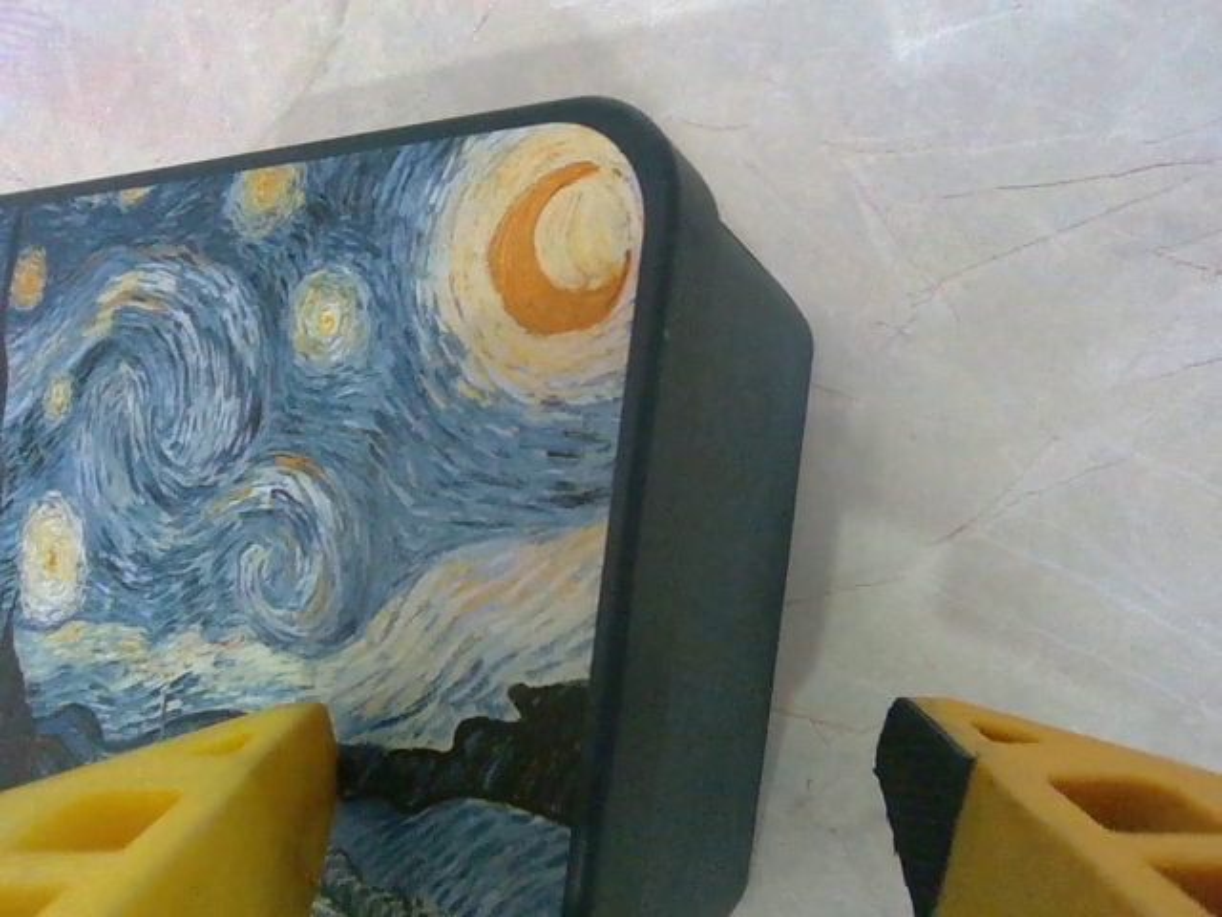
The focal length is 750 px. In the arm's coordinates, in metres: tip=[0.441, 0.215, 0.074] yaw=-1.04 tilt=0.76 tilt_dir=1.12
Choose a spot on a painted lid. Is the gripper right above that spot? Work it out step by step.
Painted lid: pixel (287, 421)
Going straight down, the gripper lands at: (614, 744)
Offset right in the picture ≈ -0.043 m
Offset up in the picture ≈ 0.043 m
Picture right, in the arm's axes = (cos(yaw), sin(yaw)) = (cos(-1.04), sin(-1.04)) = (0.506, -0.862)
Picture up, in the arm's axes = (-sin(yaw), cos(yaw)) = (0.862, 0.506)
Move = offset right * picture right + offset up * picture up = -0.043 * (0.506, -0.862) + 0.043 * (0.862, 0.506) = (0.015, 0.059) m
Goal = tip + move = (0.441, 0.215) + (0.015, 0.059) = (0.456, 0.274) m
Distance to move = sqrt(0.015^2 + 0.059^2) = 0.061 m
Lined up (within 0.02 m)? 0.061 >= 0.02, so no
